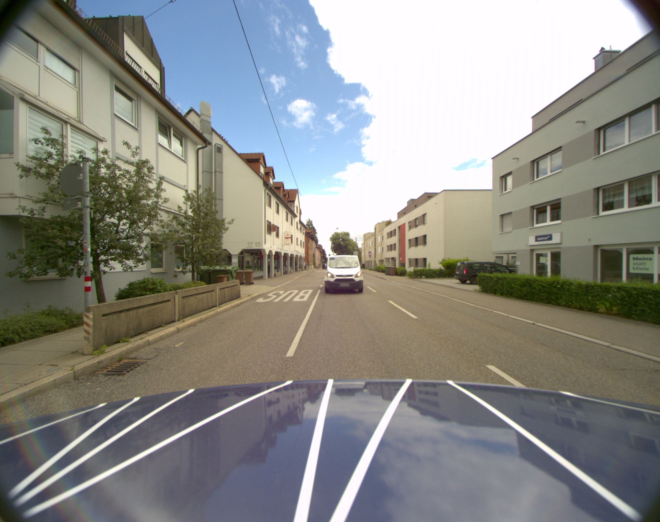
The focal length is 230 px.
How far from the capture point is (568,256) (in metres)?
12.0

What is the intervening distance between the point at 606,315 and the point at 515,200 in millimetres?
11467

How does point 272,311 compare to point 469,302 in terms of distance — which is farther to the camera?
point 469,302

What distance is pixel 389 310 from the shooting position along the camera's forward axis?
8.13 meters

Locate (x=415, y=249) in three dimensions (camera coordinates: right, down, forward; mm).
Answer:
(12388, -2089, 33984)

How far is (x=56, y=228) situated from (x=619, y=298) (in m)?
13.9

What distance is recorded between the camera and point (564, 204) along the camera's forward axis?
39.8 ft

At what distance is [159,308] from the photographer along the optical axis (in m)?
5.43

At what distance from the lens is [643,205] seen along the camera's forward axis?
9.38 meters

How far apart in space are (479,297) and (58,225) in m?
14.9

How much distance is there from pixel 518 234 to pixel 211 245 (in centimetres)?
1860

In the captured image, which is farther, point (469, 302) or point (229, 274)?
point (229, 274)

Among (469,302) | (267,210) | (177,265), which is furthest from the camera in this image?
(267,210)

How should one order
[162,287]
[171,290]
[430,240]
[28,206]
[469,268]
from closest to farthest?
[28,206]
[162,287]
[171,290]
[469,268]
[430,240]

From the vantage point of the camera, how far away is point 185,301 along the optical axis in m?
6.39

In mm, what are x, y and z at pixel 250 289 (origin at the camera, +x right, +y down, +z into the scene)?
(-5197, 1688, 14901)

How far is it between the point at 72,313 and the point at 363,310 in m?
8.89

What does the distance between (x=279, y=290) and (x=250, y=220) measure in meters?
9.61

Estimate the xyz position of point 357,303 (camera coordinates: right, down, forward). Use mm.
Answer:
(1029, 1591, 9266)

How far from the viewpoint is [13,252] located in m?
5.64

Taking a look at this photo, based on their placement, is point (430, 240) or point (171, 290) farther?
point (430, 240)

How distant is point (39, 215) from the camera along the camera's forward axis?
17.1ft

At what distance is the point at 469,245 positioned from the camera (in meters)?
25.1
